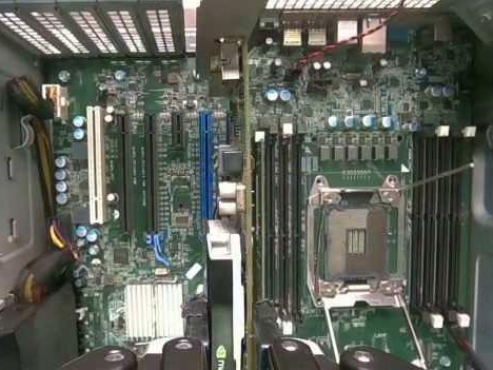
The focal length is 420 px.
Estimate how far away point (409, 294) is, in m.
0.327
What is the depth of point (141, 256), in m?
0.319
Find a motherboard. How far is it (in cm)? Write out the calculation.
Pixel: (356, 257)
Endpoints: (56, 187), (467, 204)
Span in pixels = √((467 − 56)² + (204 − 187)²) = 411 px
Actual span ≈ 31.7 cm
Distance from the camera = focal length × actual span ÷ span in pixels = 420 × 31.7 ÷ 411 = 32.4 cm
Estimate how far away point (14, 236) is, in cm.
26.3
